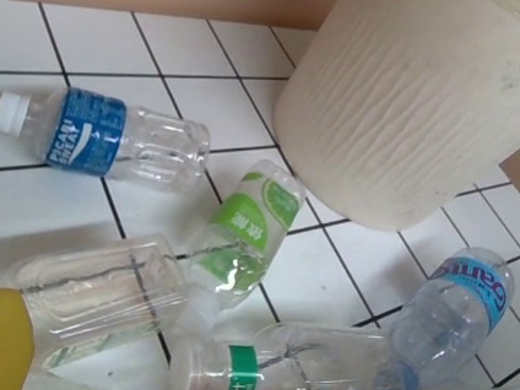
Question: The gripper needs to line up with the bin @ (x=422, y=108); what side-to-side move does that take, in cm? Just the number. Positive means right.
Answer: +9.7

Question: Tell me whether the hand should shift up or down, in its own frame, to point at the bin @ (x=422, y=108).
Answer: down

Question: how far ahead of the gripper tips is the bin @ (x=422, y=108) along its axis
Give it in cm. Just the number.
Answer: 36.7

